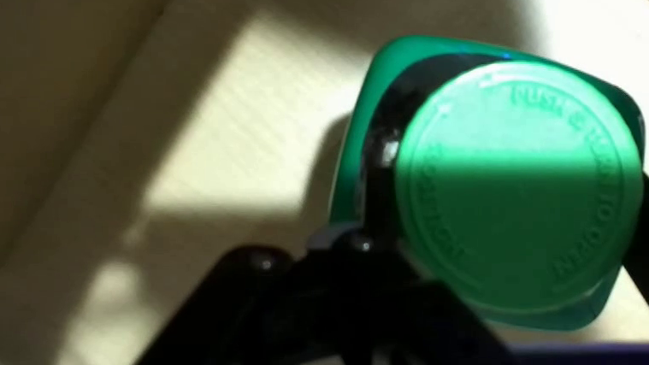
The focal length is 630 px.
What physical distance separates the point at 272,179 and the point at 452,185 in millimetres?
216

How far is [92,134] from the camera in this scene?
1.145 ft

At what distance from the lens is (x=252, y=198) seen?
0.34 meters

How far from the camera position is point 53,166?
31.4cm

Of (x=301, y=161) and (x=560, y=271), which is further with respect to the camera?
(x=301, y=161)

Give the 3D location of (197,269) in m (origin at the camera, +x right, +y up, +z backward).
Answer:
(-0.067, -0.046, -0.350)

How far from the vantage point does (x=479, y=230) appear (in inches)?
5.32

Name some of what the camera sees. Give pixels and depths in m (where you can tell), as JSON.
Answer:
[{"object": "bright green lid", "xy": [520, 183], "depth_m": 0.134}, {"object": "box wall", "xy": [66, 22]}]

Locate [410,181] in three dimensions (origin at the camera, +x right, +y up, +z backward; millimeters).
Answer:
(19, 0, -136)

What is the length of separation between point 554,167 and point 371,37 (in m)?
0.22

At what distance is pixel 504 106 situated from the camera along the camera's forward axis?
13.5 centimetres

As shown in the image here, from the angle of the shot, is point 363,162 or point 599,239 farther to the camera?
point 363,162

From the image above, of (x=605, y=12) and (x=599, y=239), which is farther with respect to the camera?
(x=605, y=12)

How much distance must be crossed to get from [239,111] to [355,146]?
184mm

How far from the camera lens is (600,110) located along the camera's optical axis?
13.3 cm

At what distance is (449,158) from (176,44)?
244 millimetres

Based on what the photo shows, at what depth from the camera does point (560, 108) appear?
0.13 m

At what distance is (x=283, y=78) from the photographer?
0.34 metres
